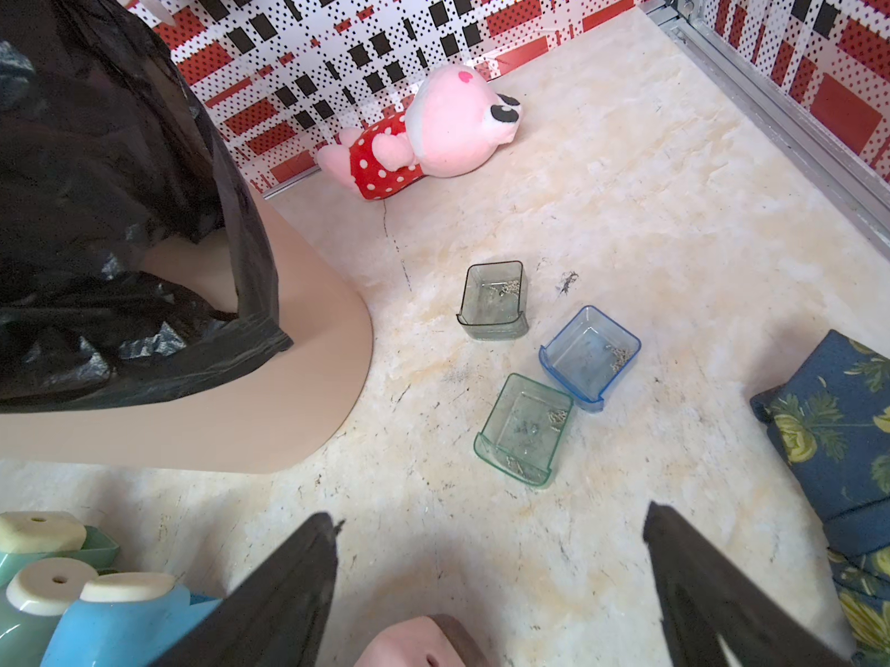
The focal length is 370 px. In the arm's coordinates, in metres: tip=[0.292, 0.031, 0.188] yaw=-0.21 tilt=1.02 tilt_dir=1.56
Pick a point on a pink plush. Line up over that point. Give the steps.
Pink plush: pixel (436, 140)
Going straight down, the gripper lands at: (574, 554)
Error right in the image ≈ -0.084 m
Error up in the image ≈ 0.317 m
Image right, in the arm's axes = (cos(yaw), sin(yaw)) = (cos(-0.21), sin(-0.21)) = (0.978, -0.208)
Image up, in the arm's axes = (-sin(yaw), cos(yaw)) = (0.208, 0.978)
Move = error right × image right + error up × image up = -0.084 × (0.978, -0.208) + 0.317 × (0.208, 0.978) = (-0.016, 0.327) m
Target = tip + move = (0.292, 0.031) + (-0.016, 0.327) = (0.276, 0.358) m
Length of the move = √((-0.016)² + 0.327²) = 0.327 m
Lined up to begin with (within 0.02 m)? 0.327 ≥ 0.02, so no
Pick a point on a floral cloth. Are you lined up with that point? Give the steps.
Floral cloth: pixel (856, 418)
Going straight down, the gripper lands at: (574, 554)
Error right in the image ≈ 0.155 m
Error up in the image ≈ 0.058 m
Image right, in the arm's axes = (cos(yaw), sin(yaw)) = (cos(-0.21), sin(-0.21)) = (0.978, -0.208)
Image up, in the arm's axes = (-sin(yaw), cos(yaw)) = (0.208, 0.978)
Move = error right × image right + error up × image up = 0.155 × (0.978, -0.208) + 0.058 × (0.208, 0.978) = (0.164, 0.024) m
Target = tip + move = (0.292, 0.031) + (0.164, 0.024) = (0.456, 0.055) m
Length of the move = √(0.164² + 0.024²) = 0.166 m
Lined up (within 0.02 m)? 0.166 ≥ 0.02, so no
